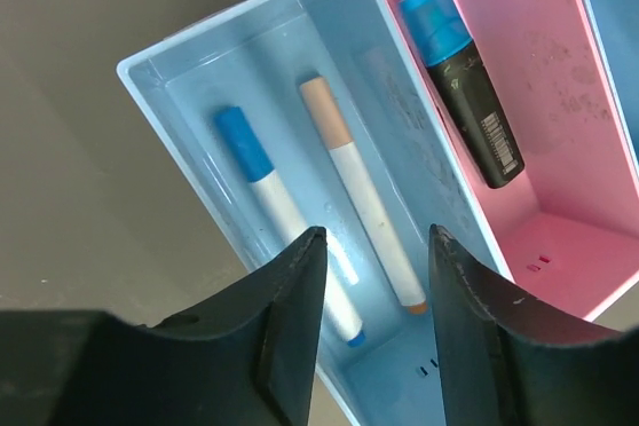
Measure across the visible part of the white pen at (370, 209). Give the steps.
Actual span ≈ 12.6 cm
Endpoints: (310, 80), (418, 313)
Apparent span = sqrt((418 - 310)^2 + (313 - 80)^2) = 257 px
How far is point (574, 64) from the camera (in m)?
0.179
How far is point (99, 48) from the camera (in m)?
0.168
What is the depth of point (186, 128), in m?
0.176
